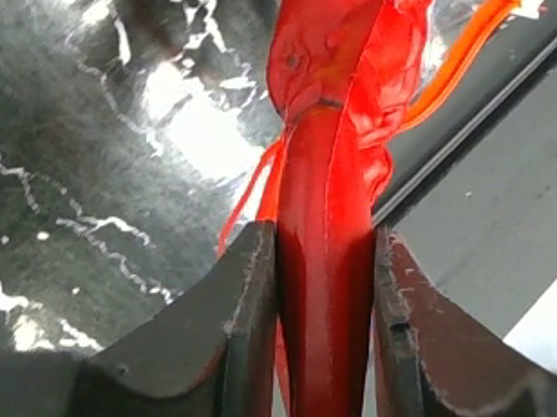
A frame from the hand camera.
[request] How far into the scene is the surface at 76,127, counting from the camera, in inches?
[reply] It's 12.3 in away.
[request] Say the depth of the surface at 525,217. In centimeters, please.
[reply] About 43.0 cm from the camera.
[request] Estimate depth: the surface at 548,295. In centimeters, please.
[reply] Roughly 45.5 cm.
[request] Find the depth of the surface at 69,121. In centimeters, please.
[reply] Somewhere near 31.2 cm.
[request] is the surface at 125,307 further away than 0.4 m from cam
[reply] no
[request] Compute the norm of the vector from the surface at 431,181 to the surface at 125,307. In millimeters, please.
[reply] I get 180 mm.
